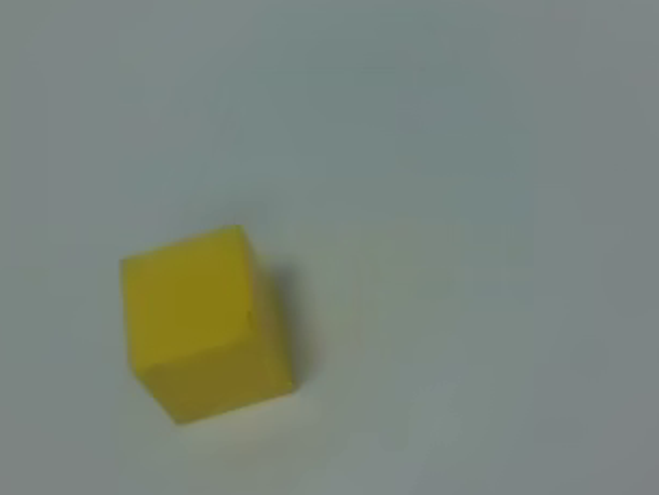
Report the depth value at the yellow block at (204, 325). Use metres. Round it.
0.39 m or so.
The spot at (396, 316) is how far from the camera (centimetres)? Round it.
Estimated at 43 cm.
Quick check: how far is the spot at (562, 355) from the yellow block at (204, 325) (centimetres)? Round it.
Roughly 11 cm.
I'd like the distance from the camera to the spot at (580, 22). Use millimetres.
488 mm or so.
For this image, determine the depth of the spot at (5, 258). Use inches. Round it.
Around 19 in.
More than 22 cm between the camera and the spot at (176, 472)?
Yes.
